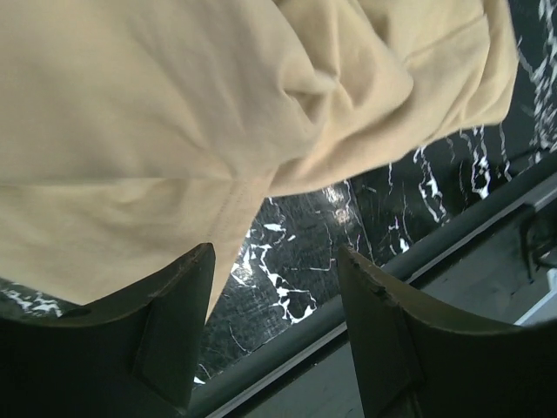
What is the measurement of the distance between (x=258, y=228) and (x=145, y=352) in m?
0.152

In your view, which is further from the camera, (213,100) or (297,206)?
(297,206)

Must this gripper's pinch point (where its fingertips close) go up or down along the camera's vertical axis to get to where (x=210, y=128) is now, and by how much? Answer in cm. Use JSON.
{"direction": "up", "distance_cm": 5.8}

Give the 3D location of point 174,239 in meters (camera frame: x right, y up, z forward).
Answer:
(-0.064, -0.017, 0.205)

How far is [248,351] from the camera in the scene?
0.792 ft

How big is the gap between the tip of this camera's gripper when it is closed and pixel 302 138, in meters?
0.058

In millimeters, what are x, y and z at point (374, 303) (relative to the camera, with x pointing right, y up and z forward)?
(27, -26, 97)

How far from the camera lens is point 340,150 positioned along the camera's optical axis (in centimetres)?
21.9

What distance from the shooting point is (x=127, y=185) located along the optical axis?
0.620ft

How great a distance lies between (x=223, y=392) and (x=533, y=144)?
36.8cm

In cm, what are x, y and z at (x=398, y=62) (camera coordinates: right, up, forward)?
(7.0, 8.8, 19.8)

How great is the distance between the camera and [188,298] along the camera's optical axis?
11.3 centimetres

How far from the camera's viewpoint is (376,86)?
19.3cm

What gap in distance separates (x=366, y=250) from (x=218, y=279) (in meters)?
0.124

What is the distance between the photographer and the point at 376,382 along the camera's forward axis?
0.095 metres

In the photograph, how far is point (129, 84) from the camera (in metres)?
0.144

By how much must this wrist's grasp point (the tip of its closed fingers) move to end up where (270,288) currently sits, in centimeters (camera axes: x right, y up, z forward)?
(-0.5, -3.5, 9.1)

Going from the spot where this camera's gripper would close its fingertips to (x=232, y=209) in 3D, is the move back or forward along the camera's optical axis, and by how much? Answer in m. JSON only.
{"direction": "forward", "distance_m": 0.063}

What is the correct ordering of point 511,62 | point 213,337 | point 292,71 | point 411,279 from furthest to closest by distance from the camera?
point 411,279
point 511,62
point 213,337
point 292,71

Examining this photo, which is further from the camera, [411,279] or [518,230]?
[518,230]

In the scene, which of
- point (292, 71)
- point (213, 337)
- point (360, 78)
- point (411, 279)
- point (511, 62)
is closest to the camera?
point (292, 71)

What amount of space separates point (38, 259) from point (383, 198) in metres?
0.231

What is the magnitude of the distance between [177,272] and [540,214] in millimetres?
398

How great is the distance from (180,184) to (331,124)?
3.75 inches

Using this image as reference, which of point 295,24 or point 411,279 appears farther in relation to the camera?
point 411,279

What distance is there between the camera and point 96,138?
0.490 ft

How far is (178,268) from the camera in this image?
11.2 cm
